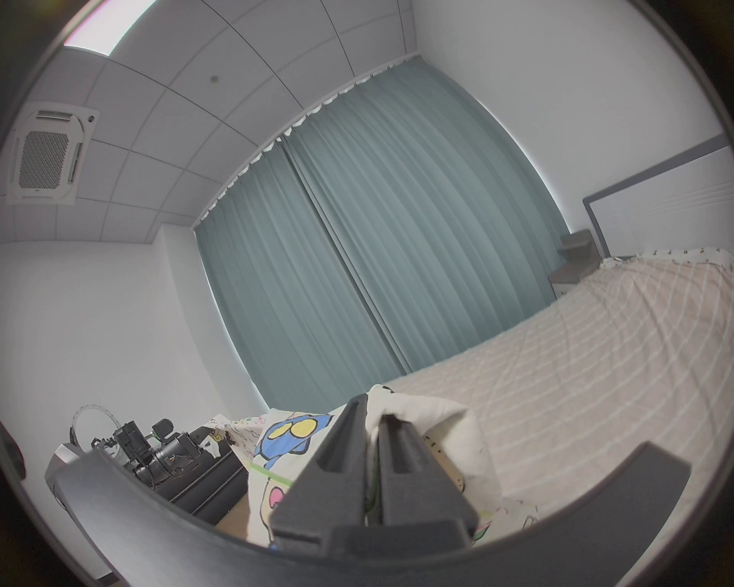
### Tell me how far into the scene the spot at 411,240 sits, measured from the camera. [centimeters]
143

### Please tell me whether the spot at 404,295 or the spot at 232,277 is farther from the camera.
spot at 232,277

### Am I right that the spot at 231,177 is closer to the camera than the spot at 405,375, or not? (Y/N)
N

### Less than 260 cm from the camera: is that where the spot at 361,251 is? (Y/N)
Y

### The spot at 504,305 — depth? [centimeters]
129

